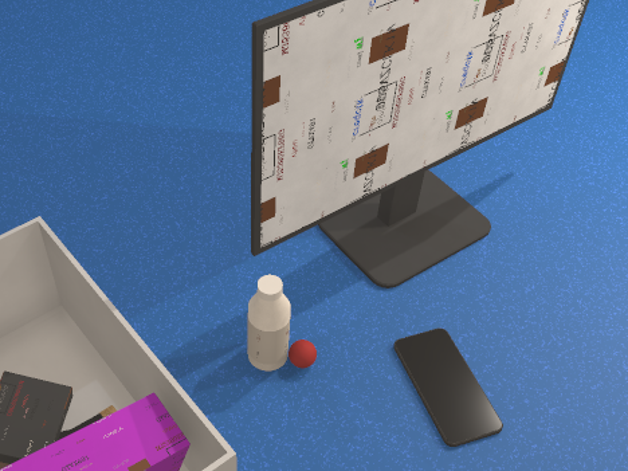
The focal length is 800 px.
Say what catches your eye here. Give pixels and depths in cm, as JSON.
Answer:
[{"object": "box", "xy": [22, 417], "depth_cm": 80.1}]

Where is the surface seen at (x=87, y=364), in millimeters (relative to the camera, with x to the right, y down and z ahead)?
(-291, 166, 1011)

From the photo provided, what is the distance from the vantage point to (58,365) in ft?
3.304

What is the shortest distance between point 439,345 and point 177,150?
0.537 metres

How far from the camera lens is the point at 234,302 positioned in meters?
1.099

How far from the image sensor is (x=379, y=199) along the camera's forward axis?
1240 millimetres

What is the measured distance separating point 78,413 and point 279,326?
10.66 inches

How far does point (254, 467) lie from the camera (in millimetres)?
936

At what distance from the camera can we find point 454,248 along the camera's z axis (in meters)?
1.179

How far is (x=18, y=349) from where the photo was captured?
101.9 centimetres

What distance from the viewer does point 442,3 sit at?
3.037 feet

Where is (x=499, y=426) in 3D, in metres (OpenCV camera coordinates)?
(0.224, 0.231, 0.988)

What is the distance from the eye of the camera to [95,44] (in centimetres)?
149.5
